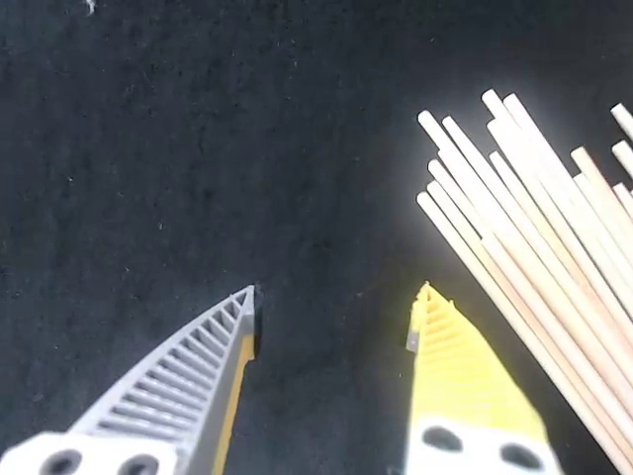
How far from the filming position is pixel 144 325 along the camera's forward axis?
22.7 centimetres

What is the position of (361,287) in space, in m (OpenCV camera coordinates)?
(0.026, 0.026, 0.211)

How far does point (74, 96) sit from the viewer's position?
0.248 m

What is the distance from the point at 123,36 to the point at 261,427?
0.714 feet

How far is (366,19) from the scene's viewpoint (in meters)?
0.226

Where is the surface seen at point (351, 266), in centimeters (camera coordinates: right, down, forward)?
(2.2, 1.6, 21.3)

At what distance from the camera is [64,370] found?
232 mm

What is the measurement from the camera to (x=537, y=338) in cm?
19.4

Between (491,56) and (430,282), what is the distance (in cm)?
11.0

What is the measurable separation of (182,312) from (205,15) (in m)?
0.157

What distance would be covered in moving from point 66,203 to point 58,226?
0.013 metres

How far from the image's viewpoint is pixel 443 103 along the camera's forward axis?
214 millimetres

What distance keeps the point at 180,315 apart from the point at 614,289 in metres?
0.197

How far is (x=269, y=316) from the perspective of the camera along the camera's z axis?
217 mm

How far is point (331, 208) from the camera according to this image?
21.8 centimetres

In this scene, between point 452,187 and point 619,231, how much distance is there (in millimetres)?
71

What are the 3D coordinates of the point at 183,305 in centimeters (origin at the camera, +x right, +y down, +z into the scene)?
(-6.1, 3.7, 22.5)

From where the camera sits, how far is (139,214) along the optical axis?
0.769 ft
